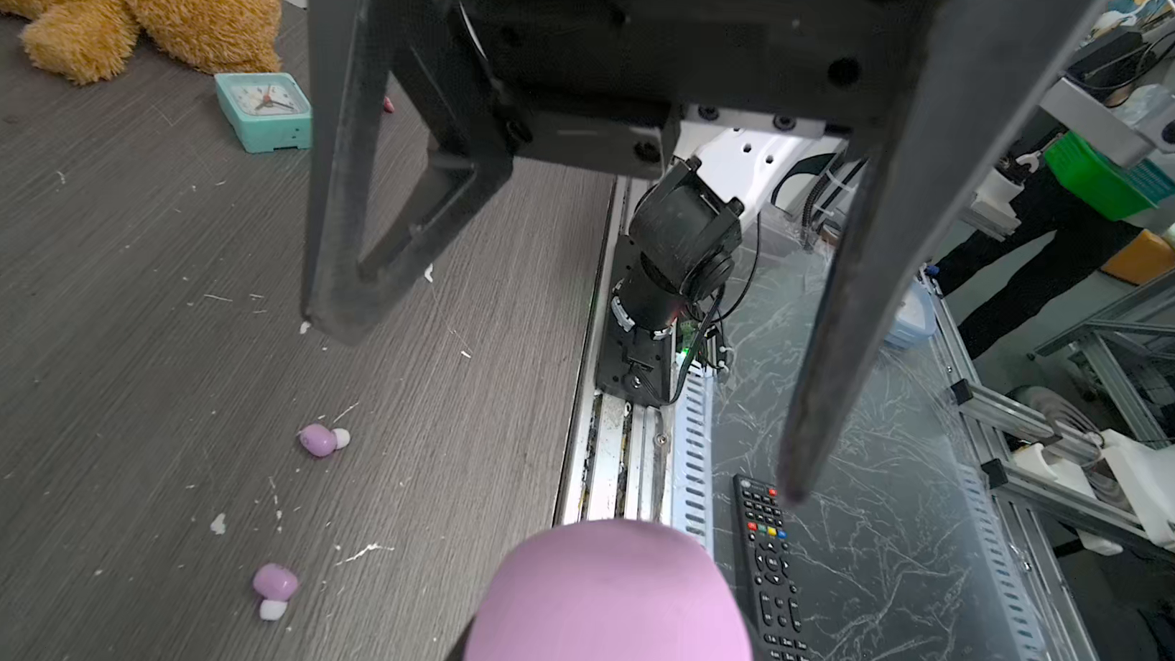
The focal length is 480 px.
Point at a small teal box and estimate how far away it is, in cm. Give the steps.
Pixel: (266, 109)
Edge pixels: (260, 73), (268, 152)
Size in the image = sqrt((268 - 260)^2 + (152 - 73)^2) = 79 px
Real size ≈ 6.9 cm
Depth = focal length * real size / size in the image = 480 * 6.9 / 79 = 41.9 cm
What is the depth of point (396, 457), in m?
0.330
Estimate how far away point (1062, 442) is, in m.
0.696
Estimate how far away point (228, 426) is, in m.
0.299
